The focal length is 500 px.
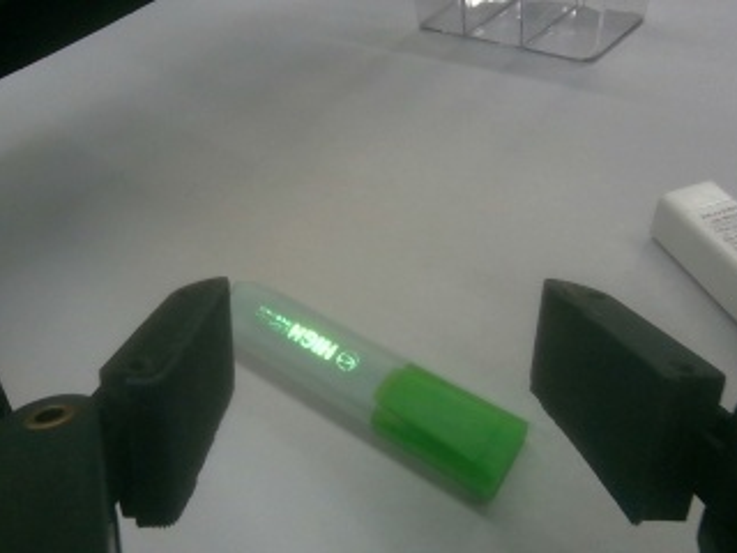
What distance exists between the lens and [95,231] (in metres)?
0.261

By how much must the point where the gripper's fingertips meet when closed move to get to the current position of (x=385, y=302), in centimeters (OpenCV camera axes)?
(0.5, 0.4, 8.1)

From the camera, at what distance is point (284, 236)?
230 mm

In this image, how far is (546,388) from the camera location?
9.8 cm

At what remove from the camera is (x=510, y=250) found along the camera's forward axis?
0.657ft

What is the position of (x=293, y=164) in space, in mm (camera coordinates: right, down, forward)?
(-40, -60, 267)

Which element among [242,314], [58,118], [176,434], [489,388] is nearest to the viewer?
[176,434]

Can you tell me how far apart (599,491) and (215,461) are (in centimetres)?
11.6

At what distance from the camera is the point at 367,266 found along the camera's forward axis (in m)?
0.208

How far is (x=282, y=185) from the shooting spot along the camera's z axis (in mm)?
256

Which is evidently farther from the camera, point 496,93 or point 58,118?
point 58,118

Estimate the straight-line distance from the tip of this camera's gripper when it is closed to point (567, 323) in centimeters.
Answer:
4.0

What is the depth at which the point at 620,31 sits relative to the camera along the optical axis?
286mm

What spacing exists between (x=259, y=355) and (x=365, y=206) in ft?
0.289

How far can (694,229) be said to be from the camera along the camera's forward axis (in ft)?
0.544

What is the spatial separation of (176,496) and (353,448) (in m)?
0.096

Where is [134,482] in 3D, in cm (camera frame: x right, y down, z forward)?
(-3.1, 2.8, 6.5)

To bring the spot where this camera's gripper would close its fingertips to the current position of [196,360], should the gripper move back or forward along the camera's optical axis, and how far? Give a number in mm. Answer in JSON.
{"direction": "back", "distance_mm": 38}

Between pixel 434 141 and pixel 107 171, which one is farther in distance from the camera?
pixel 107 171

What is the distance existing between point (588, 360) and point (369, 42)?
31.5cm

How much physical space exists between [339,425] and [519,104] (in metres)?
0.191

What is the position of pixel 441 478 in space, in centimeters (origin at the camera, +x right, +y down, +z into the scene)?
(2.1, 5.9, 14.8)

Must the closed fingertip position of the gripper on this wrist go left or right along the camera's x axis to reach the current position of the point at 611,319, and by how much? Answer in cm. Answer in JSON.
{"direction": "right", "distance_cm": 3.7}

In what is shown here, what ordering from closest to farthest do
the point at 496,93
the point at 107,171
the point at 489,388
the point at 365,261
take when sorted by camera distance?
the point at 489,388 → the point at 365,261 → the point at 496,93 → the point at 107,171

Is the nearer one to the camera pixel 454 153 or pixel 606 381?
pixel 606 381

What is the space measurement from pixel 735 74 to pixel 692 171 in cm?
7.6

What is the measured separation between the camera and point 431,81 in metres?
0.296
